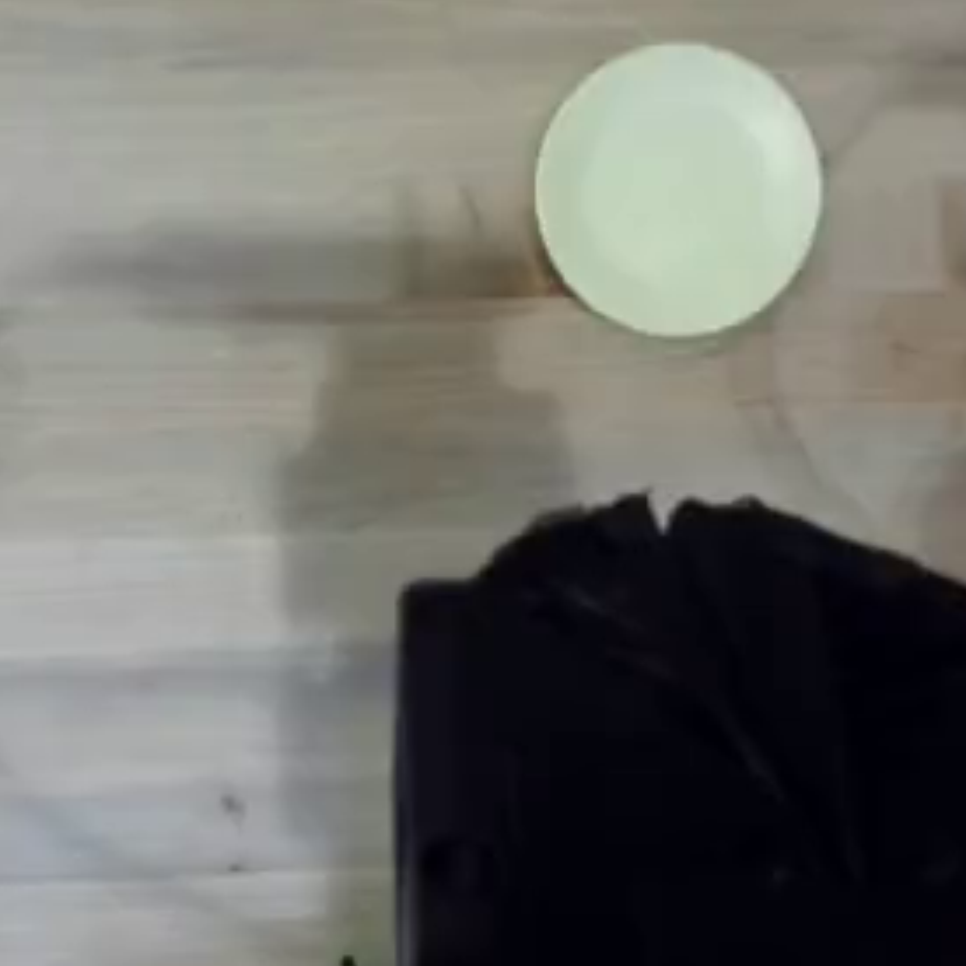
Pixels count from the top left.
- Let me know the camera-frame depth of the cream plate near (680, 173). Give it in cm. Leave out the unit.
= 50.7
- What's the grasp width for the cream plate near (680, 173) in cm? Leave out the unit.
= 11.4
